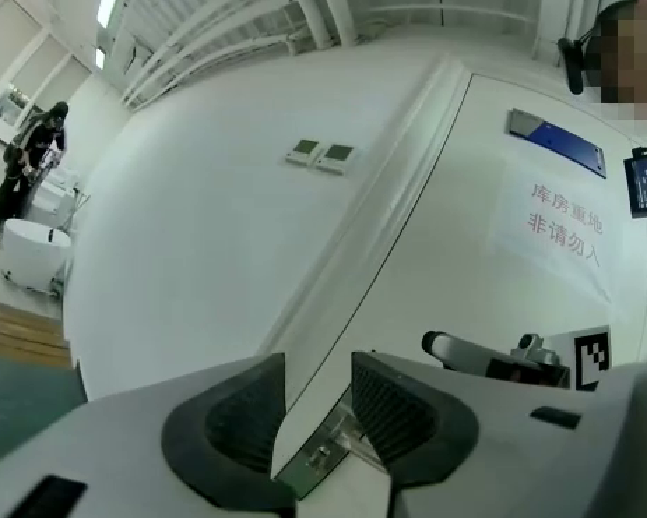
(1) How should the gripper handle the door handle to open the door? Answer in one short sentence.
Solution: Grip the lever firmly but gently, turn it until the latch releases, then move the door slowly.
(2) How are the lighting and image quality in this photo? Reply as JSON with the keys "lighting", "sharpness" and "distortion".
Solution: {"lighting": "bright indoor light", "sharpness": "somewhat soft", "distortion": "strong wide-angle curving"}
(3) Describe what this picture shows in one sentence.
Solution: A wide-angle view past a gripper's dark jaws shows a white door with a lever handle and a red Chinese notice, beside a white wall with two small panels, while a person in dark clothes stands in the background at the left.
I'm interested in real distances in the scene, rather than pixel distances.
(4) For the log: distance between the spot at pixel x=495, y=196 and the spot at pixel x=302, y=253? Reply in plain English.
Solution: Close to 41.2 cm.
